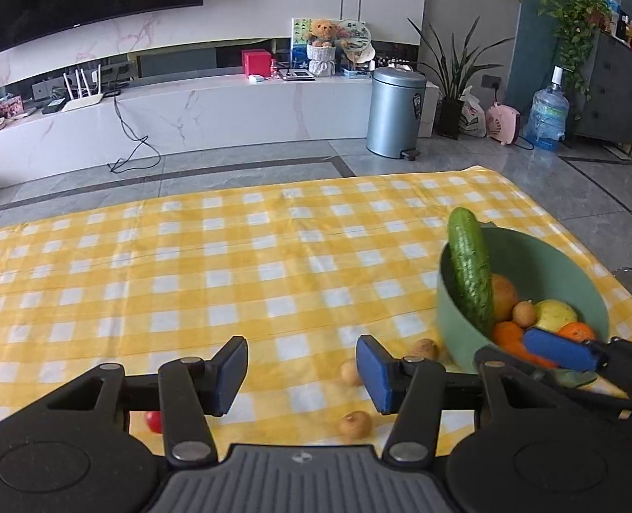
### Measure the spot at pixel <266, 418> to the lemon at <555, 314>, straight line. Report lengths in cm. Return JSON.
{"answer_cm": 29.2}

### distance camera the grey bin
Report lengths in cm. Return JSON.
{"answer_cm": 153.5}

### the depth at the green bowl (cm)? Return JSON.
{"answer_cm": 29.4}

